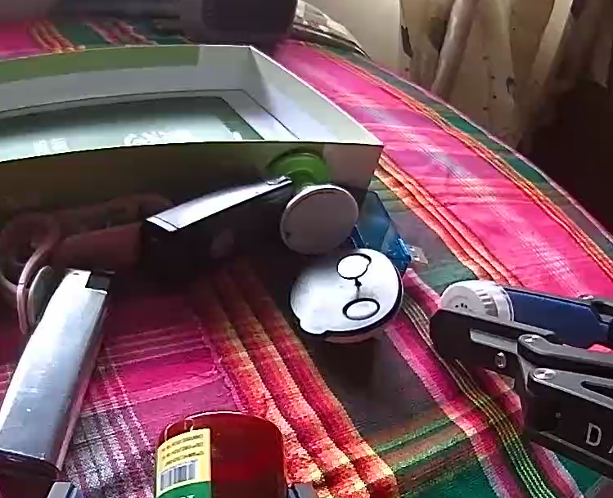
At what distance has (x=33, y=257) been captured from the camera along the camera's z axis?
0.485 ft

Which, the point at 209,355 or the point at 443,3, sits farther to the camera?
the point at 443,3

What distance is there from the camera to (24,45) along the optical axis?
397 mm

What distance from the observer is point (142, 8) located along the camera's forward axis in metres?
0.54

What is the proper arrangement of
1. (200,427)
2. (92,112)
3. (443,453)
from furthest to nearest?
(92,112) > (443,453) > (200,427)

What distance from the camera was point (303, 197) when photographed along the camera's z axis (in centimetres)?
19.7

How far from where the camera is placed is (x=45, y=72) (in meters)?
0.27

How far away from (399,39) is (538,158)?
0.46 metres

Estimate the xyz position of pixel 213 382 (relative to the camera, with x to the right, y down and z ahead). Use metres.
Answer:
(-0.028, 0.041, 0.149)

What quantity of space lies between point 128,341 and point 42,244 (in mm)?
46

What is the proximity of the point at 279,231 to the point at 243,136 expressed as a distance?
10.2 cm

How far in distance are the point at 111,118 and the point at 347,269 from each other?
0.576 ft

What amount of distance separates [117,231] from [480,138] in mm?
365

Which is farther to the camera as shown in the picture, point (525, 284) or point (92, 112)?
point (92, 112)

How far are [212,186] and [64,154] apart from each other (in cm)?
6.3

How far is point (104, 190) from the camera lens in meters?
0.18

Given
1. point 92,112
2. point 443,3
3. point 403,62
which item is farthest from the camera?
point 403,62

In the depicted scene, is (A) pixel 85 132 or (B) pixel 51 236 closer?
(B) pixel 51 236

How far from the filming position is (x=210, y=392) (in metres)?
0.15

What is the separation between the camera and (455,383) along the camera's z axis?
180 mm

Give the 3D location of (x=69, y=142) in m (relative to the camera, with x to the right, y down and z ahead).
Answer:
(-0.121, -0.062, 0.244)

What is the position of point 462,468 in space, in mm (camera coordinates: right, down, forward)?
(54, 67, 148)

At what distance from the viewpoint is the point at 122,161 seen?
180 millimetres
